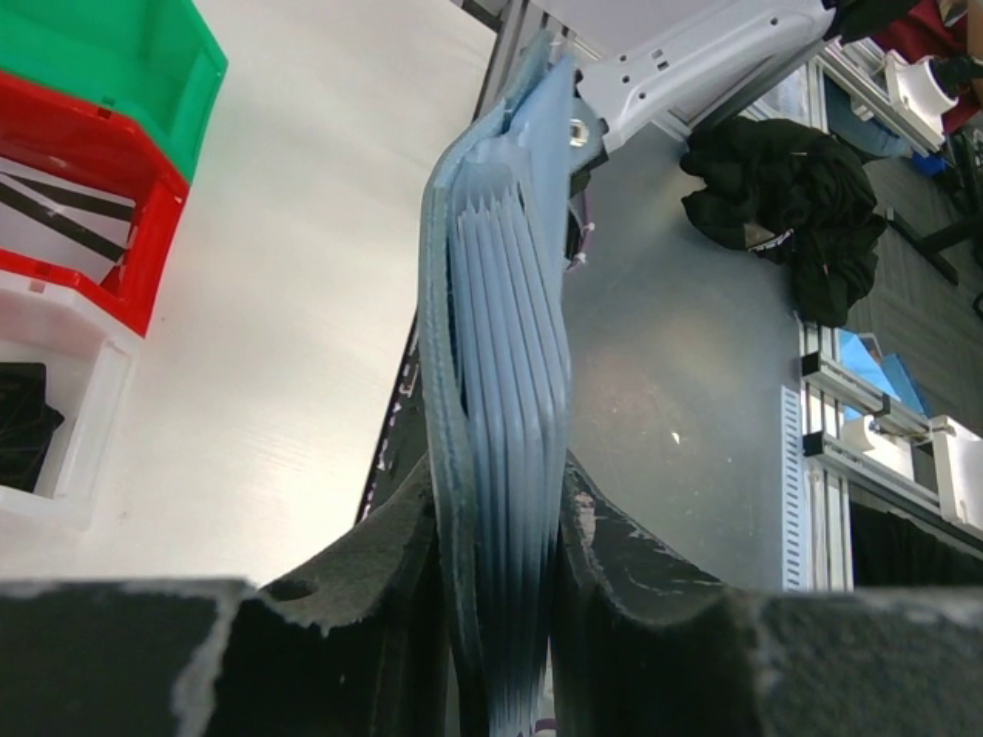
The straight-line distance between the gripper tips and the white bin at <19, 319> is 36 centimeters.
